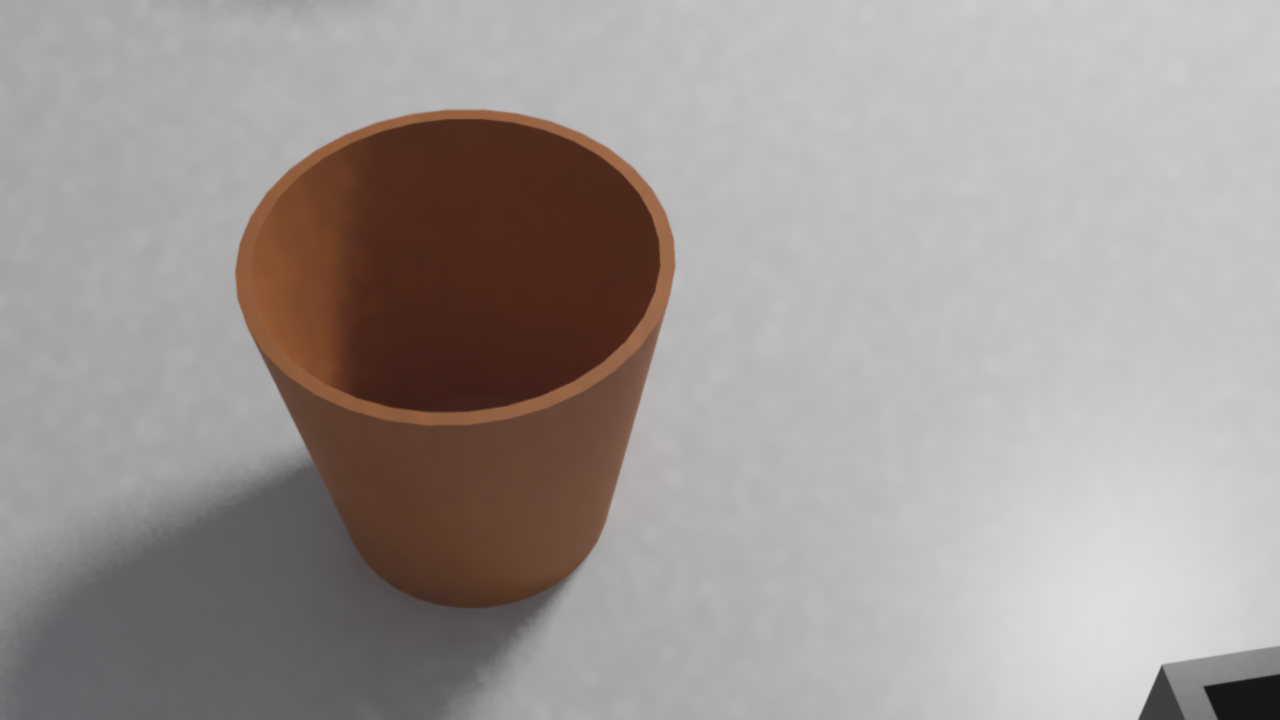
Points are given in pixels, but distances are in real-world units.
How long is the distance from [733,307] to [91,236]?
0.547 feet

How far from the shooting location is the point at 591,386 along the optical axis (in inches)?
13.46

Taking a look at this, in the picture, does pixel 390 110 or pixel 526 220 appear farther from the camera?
pixel 390 110

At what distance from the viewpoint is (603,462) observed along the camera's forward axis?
377mm

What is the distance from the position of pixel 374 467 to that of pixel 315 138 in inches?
6.79

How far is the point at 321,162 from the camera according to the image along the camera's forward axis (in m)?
0.381

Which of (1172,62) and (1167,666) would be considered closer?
(1167,666)

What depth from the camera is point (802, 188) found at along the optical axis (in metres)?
0.492

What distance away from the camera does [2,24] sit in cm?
53.2

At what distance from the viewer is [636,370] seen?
0.357 metres

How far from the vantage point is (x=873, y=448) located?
1.427 feet

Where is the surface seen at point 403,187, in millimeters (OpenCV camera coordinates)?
(-51, -37, 397)

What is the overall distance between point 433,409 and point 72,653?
0.098m

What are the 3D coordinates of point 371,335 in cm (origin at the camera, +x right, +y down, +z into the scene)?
(-6.0, -0.5, 41.4)

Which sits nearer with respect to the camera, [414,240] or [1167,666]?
[1167,666]

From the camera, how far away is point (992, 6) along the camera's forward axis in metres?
0.544

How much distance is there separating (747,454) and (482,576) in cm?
7.6
